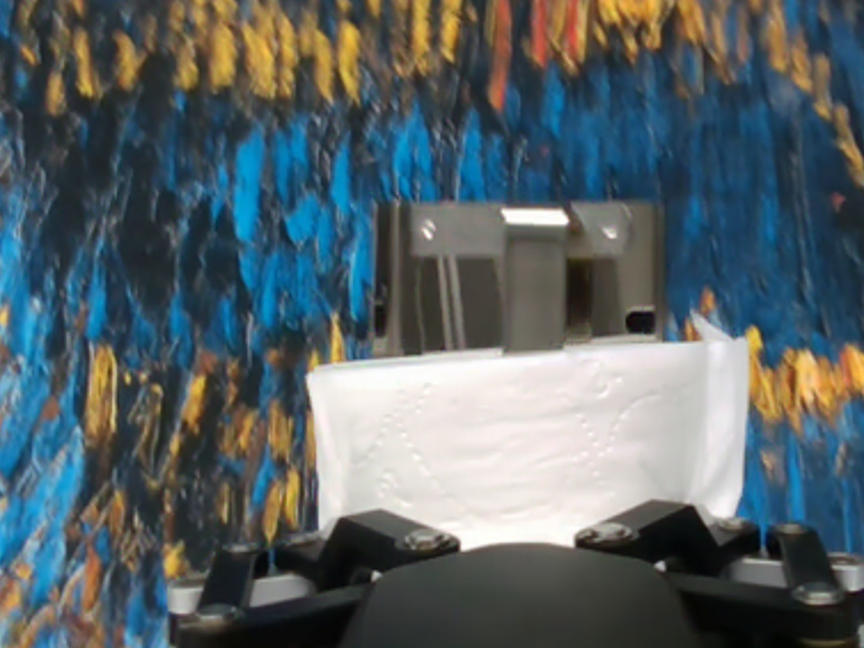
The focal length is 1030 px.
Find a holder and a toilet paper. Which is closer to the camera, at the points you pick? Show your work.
Holder: pixel (521, 275), depth ~ 30.0 cm
Toilet paper: pixel (528, 431), depth ~ 21.7 cm
Compare the depths: 21.7 < 30.0
Closer to the camera: toilet paper
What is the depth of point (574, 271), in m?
0.36
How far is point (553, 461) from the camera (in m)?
0.22
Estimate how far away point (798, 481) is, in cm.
36.3
